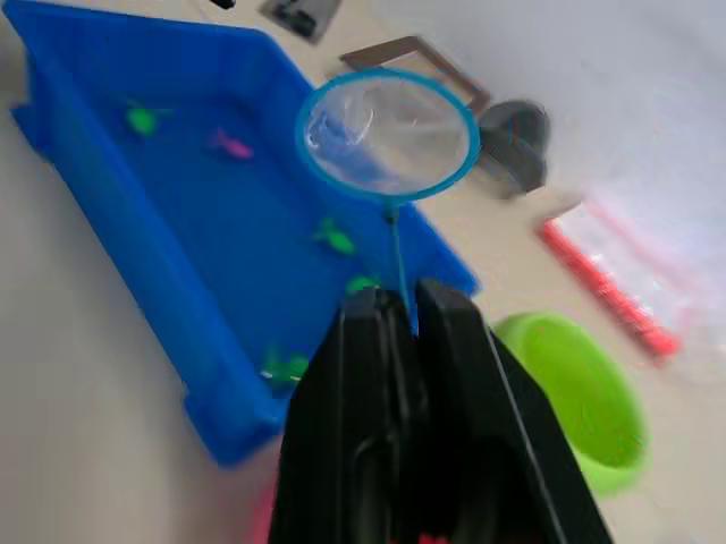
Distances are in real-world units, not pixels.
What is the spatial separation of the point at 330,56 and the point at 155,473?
1.778ft

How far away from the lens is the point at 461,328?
6.9 centimetres

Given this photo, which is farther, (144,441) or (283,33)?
(283,33)

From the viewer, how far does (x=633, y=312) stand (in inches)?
21.58

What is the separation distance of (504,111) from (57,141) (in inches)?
21.14

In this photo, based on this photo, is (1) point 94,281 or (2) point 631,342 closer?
(1) point 94,281

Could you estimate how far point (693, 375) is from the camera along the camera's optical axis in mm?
537

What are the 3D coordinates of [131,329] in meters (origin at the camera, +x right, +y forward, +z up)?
(-0.130, 0.246, -0.033)

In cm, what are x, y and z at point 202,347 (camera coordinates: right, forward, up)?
(-7.8, 21.3, -3.8)

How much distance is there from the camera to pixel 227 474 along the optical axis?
224 mm

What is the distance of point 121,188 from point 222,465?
5.94 inches

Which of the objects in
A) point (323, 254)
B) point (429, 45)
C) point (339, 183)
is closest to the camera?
point (339, 183)

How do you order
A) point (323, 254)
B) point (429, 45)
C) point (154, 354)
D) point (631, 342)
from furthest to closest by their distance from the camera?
point (429, 45) > point (631, 342) > point (323, 254) > point (154, 354)

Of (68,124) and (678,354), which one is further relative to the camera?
(678,354)

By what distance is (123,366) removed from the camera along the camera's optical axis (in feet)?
0.764

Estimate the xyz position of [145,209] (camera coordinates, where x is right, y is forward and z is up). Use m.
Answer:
(-0.109, 0.221, 0.030)

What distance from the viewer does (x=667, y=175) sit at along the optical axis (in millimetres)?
655

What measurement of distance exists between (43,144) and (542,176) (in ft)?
1.880

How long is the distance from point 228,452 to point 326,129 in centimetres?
16.7

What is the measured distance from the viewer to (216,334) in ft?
0.660

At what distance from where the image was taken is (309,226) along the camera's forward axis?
351 millimetres

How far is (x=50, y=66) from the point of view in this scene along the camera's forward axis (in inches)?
9.38

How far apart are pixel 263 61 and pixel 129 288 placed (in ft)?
0.700
